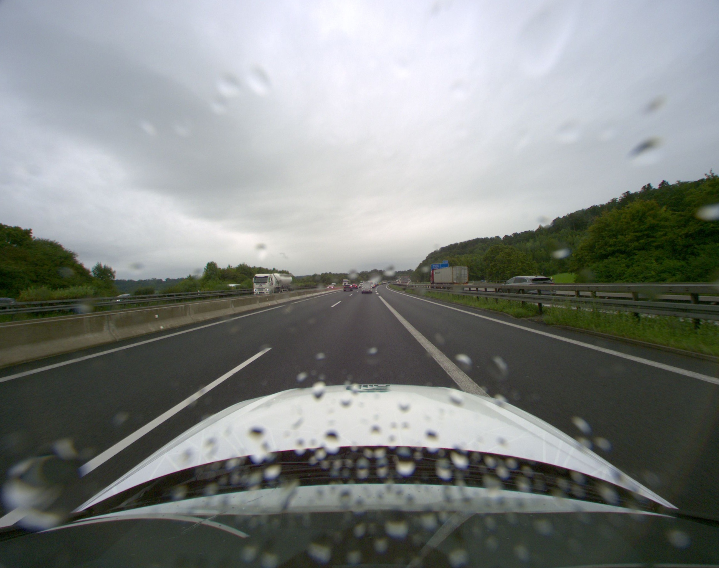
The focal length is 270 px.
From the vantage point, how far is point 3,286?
32.8m

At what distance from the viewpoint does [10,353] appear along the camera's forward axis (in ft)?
18.2

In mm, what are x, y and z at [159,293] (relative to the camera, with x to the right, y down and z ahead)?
(-24940, 1287, 32761)

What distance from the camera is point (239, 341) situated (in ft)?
24.3

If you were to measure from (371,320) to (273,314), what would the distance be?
19.9 ft

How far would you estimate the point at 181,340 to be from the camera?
25.7ft

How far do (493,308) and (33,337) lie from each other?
1617 centimetres

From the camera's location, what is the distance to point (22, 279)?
113 ft

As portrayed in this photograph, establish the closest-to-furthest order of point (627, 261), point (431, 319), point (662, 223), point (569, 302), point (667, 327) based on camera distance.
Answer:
point (667, 327), point (569, 302), point (431, 319), point (662, 223), point (627, 261)

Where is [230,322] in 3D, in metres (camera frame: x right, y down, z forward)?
(-5.64, 1.68, 11.28)

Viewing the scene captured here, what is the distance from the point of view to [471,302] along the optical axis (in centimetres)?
1736

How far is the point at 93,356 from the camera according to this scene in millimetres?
6105

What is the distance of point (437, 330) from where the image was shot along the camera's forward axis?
850 centimetres

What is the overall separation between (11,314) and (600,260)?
52870 mm

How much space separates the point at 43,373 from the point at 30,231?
6236cm

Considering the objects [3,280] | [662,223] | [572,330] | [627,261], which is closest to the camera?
[572,330]

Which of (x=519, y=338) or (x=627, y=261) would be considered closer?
(x=519, y=338)

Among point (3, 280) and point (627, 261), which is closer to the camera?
point (627, 261)

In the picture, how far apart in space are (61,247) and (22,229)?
18.8 feet

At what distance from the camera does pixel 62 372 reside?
5138 millimetres

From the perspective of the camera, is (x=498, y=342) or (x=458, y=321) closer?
(x=498, y=342)

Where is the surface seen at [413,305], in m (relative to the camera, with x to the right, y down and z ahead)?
(3.36, 1.56, 18.32)

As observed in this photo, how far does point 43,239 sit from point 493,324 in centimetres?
6641
